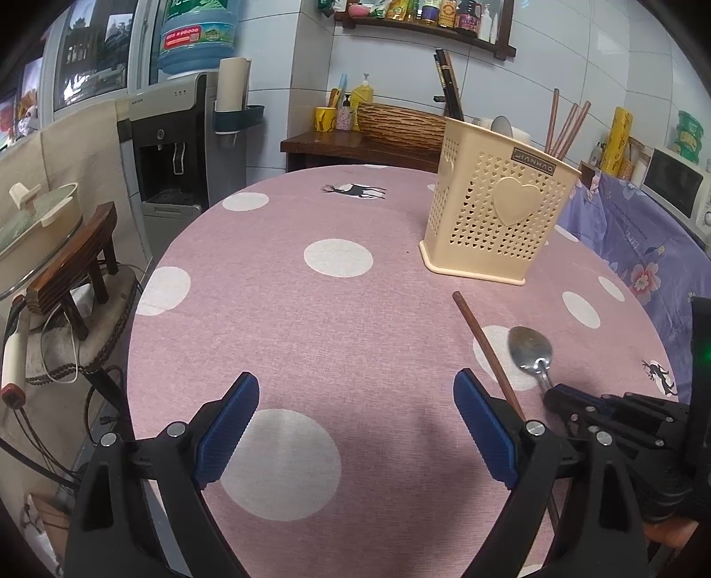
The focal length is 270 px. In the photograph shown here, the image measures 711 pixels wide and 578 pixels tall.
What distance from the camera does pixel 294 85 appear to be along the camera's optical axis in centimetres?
68.3

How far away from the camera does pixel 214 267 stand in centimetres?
24.3

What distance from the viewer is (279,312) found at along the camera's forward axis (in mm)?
211

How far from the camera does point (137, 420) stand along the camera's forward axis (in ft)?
0.400

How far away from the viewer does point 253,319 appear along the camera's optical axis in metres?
0.202

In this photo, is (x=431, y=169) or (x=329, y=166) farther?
(x=431, y=169)

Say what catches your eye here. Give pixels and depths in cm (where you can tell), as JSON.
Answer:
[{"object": "round table", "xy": [311, 311], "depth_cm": 21.6}, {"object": "water dispenser", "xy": [173, 147]}, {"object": "cream perforated utensil holder", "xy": [498, 222], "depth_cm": 23.4}, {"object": "small wooden stool", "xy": [80, 276]}]

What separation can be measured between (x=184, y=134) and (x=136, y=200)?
0.347m

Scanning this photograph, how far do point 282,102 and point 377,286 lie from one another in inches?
32.37

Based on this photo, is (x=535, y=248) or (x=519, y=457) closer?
(x=519, y=457)

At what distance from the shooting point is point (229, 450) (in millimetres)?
77

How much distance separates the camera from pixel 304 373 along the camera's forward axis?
174mm

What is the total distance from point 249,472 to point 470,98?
53.00 inches

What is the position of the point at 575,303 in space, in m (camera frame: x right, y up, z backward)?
(0.292, -0.007, -0.277)

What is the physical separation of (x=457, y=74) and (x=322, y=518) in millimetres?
1363

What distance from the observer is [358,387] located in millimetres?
171

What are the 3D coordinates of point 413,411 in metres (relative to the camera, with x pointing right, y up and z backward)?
(0.036, -0.072, -0.161)

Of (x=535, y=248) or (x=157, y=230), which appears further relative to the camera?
(x=157, y=230)
